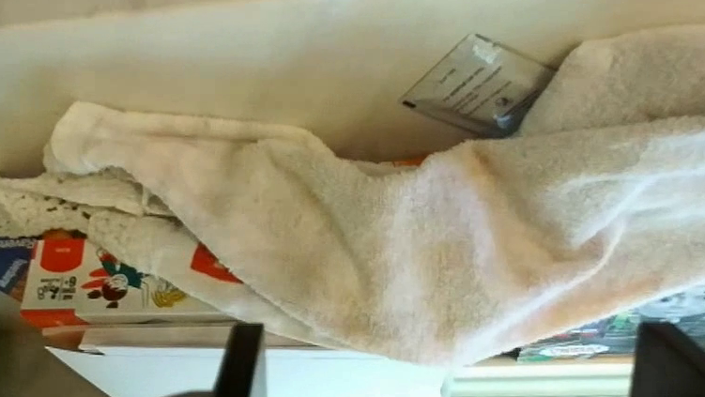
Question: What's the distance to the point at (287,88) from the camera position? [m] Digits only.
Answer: 0.370

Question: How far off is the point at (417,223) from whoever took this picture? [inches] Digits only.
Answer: 13.7

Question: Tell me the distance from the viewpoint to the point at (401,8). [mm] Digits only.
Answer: 319

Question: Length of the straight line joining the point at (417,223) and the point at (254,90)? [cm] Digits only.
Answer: 11.3

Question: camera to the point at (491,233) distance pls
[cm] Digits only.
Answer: 37.1

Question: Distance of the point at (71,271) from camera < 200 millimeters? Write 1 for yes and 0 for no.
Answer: 0

